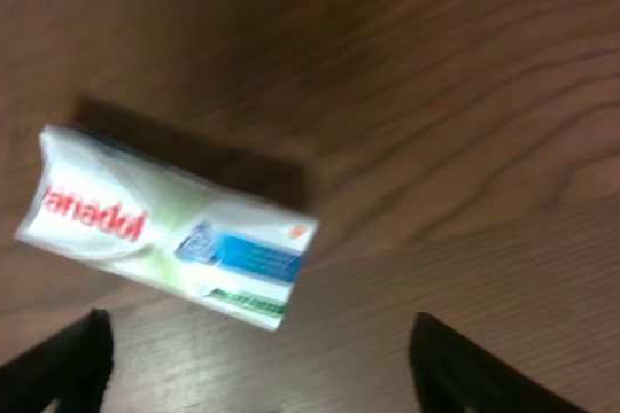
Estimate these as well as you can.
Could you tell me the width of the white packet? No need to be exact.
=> My estimate is 5 cm.
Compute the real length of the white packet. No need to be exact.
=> I'd put the white packet at 11 cm.
